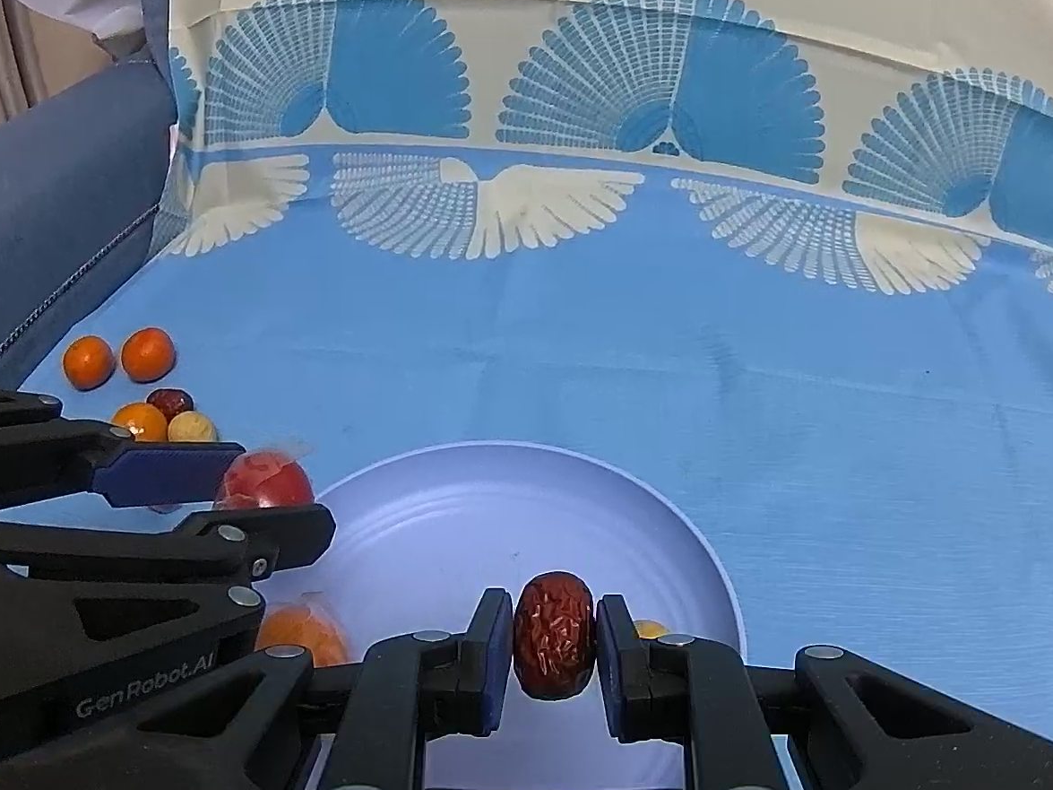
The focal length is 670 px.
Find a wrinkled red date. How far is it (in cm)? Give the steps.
Position in the image: (553, 629)
Endpoints: (551, 573), (556, 699)
Size in the image = √((556 - 551)² + (699 - 573)²) = 126 px
True size ≈ 2.7 cm
Depth = focal length · true size / size in the image = 670 · 2.7 / 126 = 14.4 cm
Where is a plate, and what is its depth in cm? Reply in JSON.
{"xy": [444, 524], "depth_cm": 30.2}
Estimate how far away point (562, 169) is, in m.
0.542
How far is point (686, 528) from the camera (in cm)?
26.9
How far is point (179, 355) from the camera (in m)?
0.408
